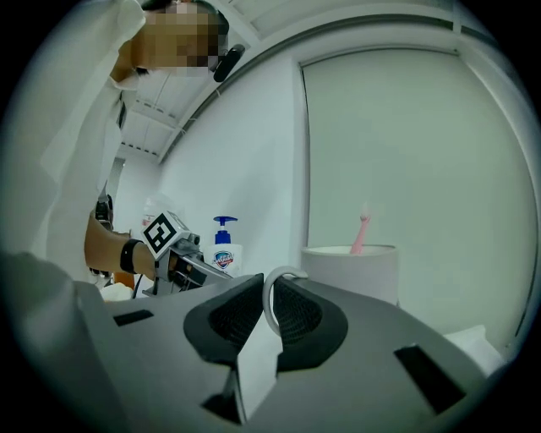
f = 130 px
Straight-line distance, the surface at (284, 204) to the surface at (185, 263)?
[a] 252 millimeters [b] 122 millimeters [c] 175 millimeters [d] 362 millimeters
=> d
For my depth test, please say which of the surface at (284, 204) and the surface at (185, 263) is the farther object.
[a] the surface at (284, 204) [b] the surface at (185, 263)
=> a
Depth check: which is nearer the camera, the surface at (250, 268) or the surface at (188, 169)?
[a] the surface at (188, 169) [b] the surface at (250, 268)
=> b
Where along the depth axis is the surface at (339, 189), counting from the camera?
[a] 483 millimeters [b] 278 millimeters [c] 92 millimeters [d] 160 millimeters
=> a
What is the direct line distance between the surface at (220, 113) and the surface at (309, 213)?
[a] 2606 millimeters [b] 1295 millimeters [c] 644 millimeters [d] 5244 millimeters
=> b
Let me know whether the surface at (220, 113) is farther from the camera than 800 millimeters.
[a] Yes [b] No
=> a
